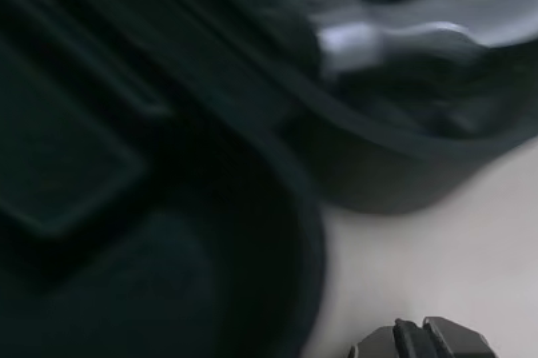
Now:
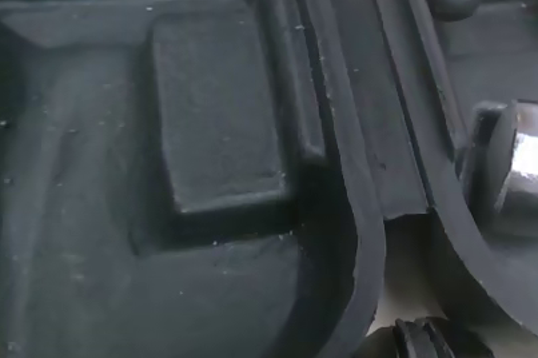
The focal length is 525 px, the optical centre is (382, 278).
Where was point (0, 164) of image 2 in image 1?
out of view
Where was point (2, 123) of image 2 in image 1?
out of view
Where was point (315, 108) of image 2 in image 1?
moved
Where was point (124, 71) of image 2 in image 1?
out of view
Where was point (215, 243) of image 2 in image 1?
moved
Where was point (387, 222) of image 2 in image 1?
on the gripper
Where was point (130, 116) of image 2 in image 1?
out of view
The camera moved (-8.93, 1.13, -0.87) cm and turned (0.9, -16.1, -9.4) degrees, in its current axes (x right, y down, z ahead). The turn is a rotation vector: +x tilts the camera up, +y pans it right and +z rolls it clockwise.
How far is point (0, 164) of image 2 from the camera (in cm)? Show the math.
Same point in image 1: out of view, so can't triangulate
Depth ≈ 10.0 cm
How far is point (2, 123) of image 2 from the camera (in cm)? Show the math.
Same point in image 1: out of view, so can't triangulate
Depth ≈ 10.2 cm
